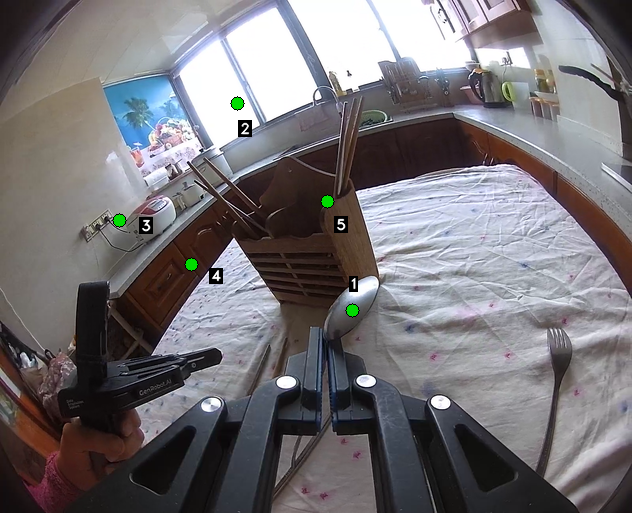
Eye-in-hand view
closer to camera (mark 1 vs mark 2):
Mark 1
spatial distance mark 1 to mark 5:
18.2cm
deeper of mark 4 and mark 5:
Mark 4
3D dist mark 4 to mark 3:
71.3cm
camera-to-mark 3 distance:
116.2cm
